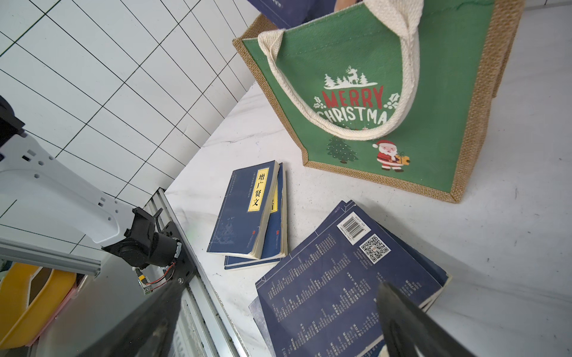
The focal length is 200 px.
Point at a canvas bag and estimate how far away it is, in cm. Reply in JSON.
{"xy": [418, 148], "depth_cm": 24.1}
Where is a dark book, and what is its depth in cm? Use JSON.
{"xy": [237, 239], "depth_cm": 36.7}
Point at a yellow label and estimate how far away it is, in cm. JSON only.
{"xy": [263, 172], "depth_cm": 42.4}
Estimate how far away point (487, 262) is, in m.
0.223
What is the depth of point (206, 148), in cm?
68.8
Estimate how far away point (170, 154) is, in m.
0.695
